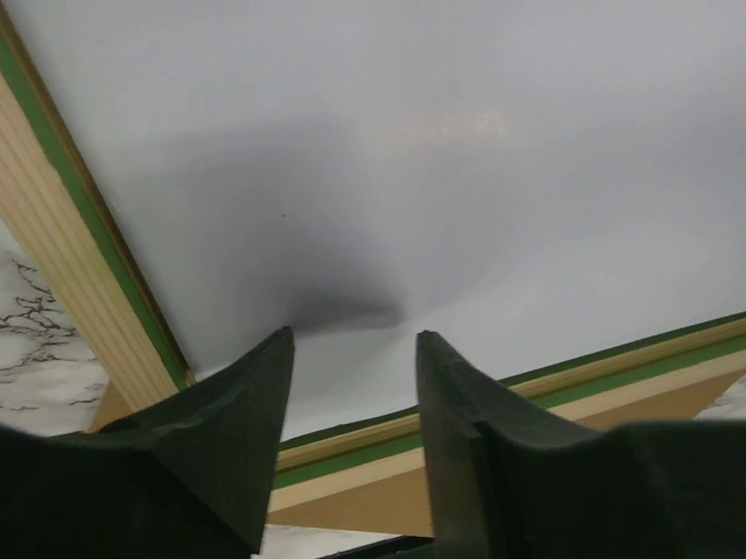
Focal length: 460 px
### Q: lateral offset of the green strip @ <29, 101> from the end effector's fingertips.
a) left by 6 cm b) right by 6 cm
a) left by 6 cm

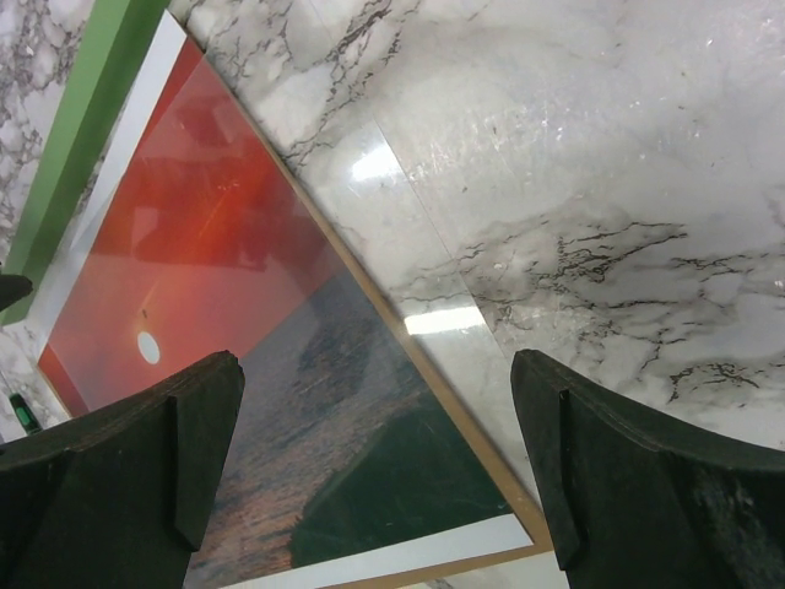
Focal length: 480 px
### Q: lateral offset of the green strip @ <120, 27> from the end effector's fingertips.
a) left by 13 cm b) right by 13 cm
a) left by 13 cm

